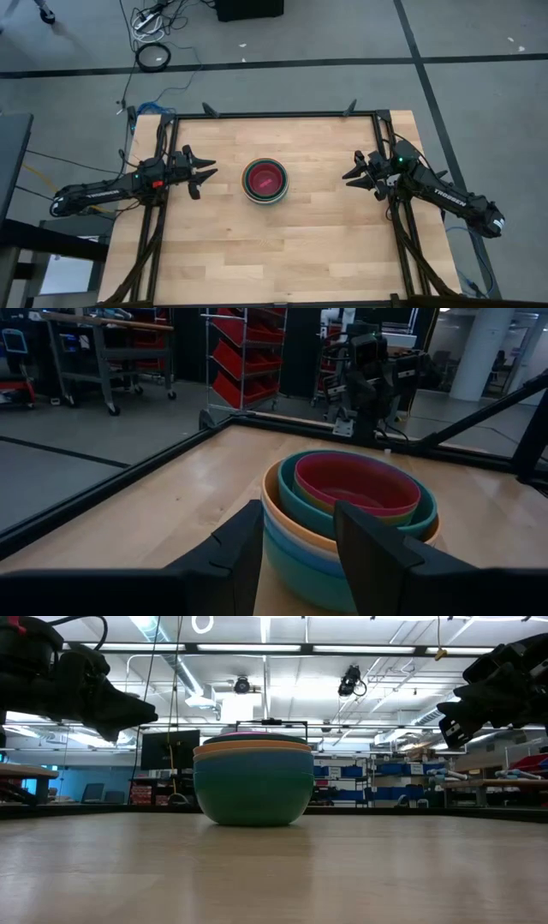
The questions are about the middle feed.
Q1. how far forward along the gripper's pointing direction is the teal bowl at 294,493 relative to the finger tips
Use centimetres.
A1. Something like 13.5 cm.

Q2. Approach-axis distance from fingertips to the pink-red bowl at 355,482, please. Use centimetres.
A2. Something like 20.7 cm.

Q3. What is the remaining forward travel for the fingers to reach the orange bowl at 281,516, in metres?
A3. 0.102 m from the fingertips.

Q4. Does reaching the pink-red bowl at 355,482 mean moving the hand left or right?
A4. Should be right.

